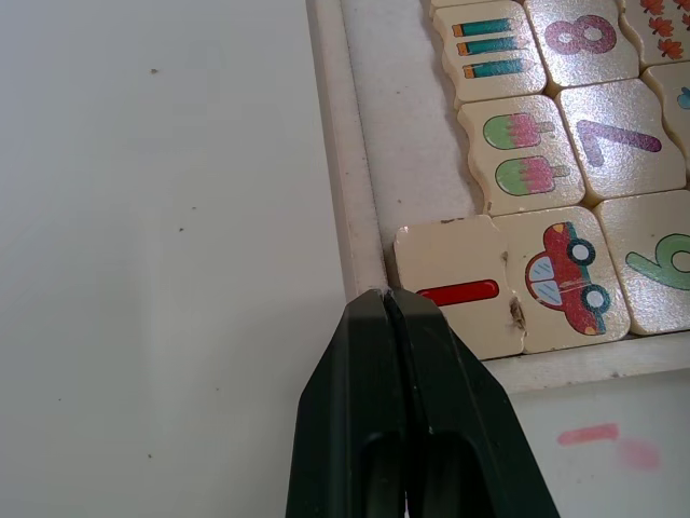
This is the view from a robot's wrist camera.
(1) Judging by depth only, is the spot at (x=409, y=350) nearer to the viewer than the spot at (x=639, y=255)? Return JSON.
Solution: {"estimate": true}
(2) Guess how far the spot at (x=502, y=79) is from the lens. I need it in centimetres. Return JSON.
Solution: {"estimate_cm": 12.3}
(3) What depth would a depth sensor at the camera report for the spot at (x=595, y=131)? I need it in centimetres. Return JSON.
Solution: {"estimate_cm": 11.7}
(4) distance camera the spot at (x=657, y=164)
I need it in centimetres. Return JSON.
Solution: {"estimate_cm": 11.3}
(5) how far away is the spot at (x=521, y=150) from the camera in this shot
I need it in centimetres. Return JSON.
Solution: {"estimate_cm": 11.6}
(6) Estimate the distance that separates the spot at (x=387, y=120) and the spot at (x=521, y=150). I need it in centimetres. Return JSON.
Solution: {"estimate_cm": 3.8}
